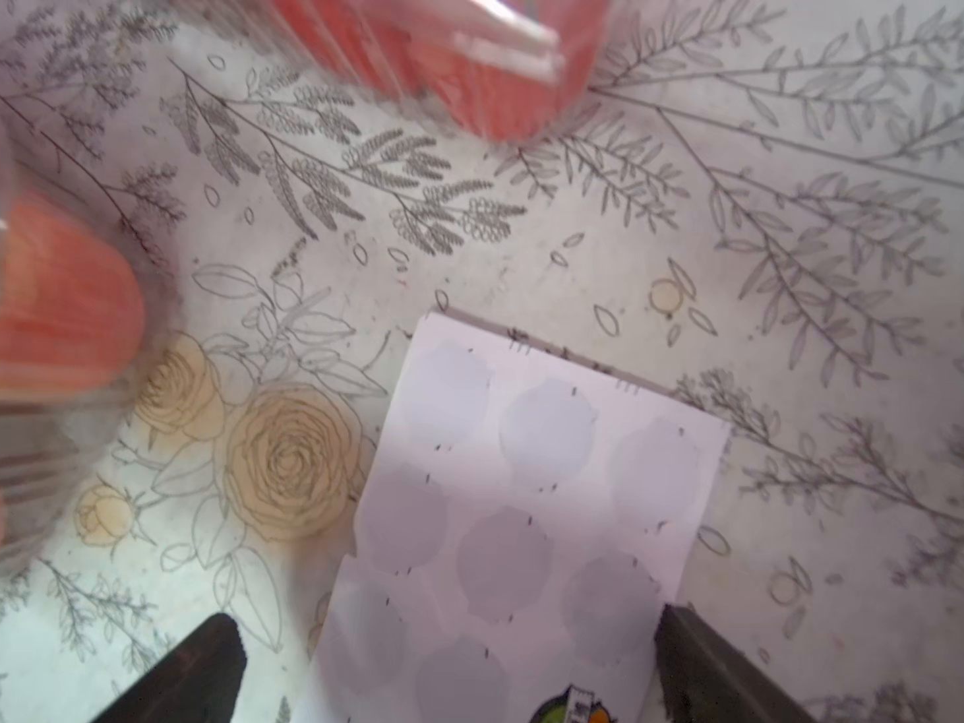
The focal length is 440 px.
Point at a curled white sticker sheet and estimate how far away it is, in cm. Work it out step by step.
Position in the image: (531, 509)
Edges: (357, 553), (653, 647)
Size in pixels = sqrt((653 - 357)**2 + (647 - 553)**2) = 311 px
Physical size ~ 7.2 cm
Depth = focal length * physical size / size in pixels = 440 * 7.2 / 311 = 10.2 cm
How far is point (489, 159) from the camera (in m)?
0.113
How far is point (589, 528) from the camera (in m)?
0.103
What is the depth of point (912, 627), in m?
0.092
